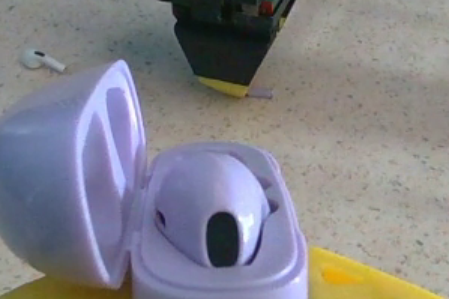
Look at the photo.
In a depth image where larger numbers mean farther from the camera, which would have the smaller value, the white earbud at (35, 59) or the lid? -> The lid
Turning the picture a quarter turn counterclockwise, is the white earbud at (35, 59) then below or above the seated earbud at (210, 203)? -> Below
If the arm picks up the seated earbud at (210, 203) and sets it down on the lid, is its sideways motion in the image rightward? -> No
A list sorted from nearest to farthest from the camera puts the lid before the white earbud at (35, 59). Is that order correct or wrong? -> Correct
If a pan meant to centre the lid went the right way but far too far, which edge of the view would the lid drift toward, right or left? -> Right
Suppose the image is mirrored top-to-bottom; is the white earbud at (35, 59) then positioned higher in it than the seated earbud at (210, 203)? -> No
